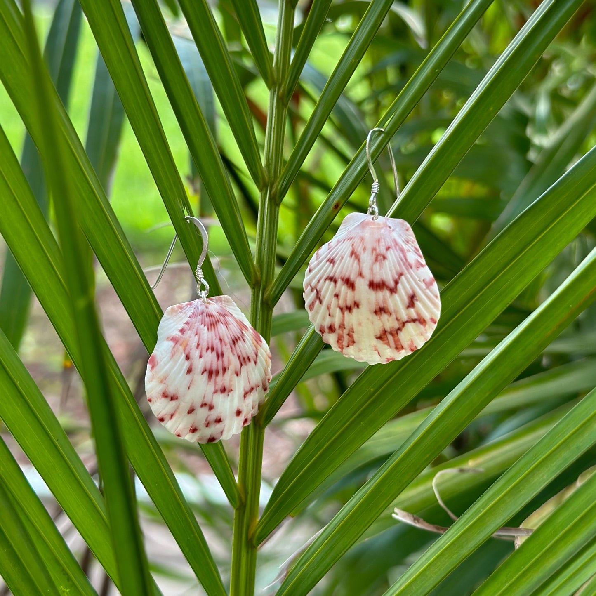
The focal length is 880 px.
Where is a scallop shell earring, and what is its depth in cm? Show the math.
Position in the image: (371, 285)
Endpoints: (371, 130), (375, 362)
Size in pixels = √((375 - 371)² + (362 - 130)²) = 232 px
True size ≈ 4.8 cm
Depth = focal length · true size / size in pixels = 880 · 4.8 / 232 = 18.2 cm
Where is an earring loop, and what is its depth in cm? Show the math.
Position in the image: (375, 182)
Endpoints: (375, 218), (379, 128)
Size in pixels = √((379 - 375)² + (218 - 128)²) = 90 px
True size ≈ 1.9 cm
Depth = focal length · true size / size in pixels = 880 · 1.9 / 90 = 18.6 cm
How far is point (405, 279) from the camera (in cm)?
18.2
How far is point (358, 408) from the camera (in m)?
0.187
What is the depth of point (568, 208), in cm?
17.5
